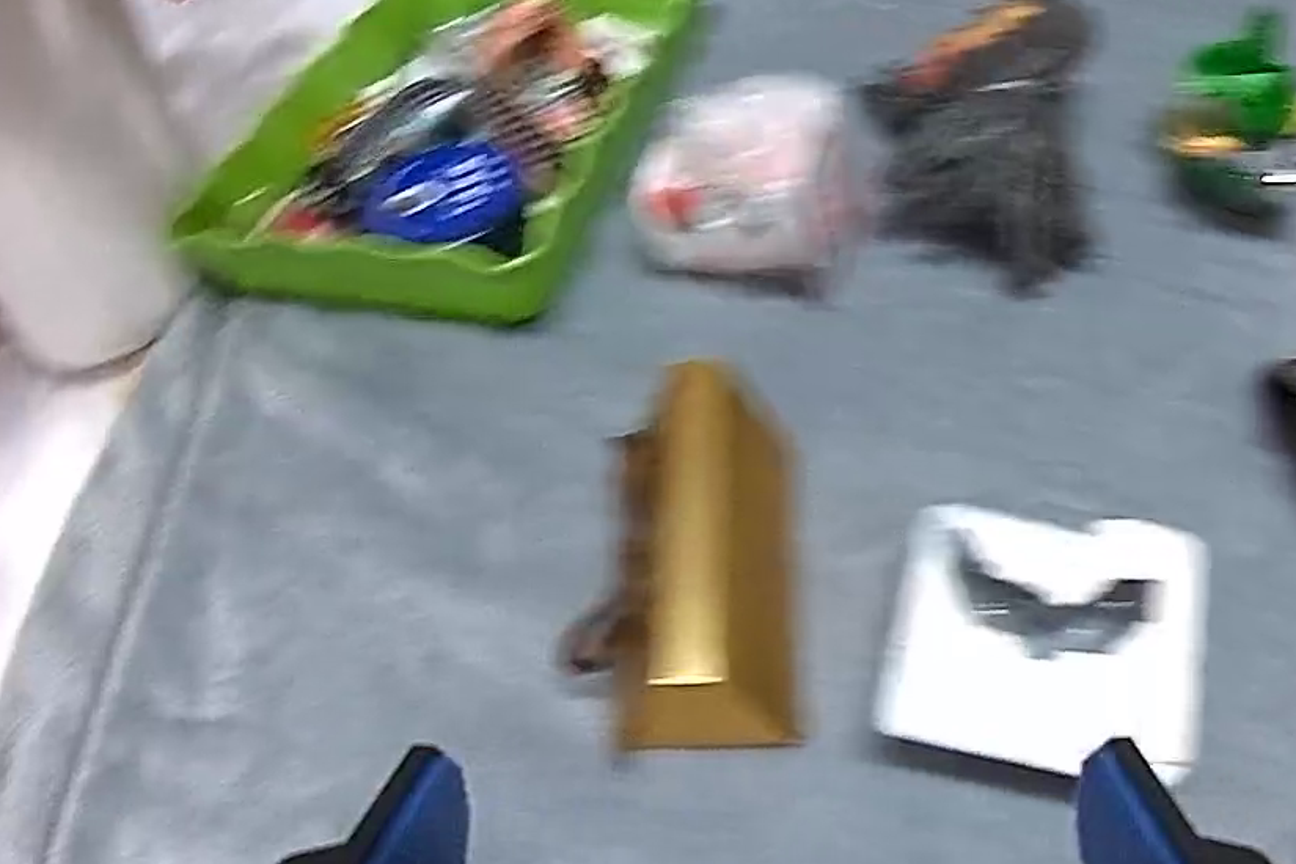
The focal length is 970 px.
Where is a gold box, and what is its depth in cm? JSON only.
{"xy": [724, 566], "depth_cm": 23.6}
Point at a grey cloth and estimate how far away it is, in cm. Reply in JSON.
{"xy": [388, 494], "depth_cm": 29.9}
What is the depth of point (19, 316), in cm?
30.7
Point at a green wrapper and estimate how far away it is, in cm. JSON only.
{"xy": [1235, 115], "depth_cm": 31.8}
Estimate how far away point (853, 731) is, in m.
0.254
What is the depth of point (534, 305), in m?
0.328
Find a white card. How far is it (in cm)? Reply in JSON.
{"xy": [1048, 633], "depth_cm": 24.2}
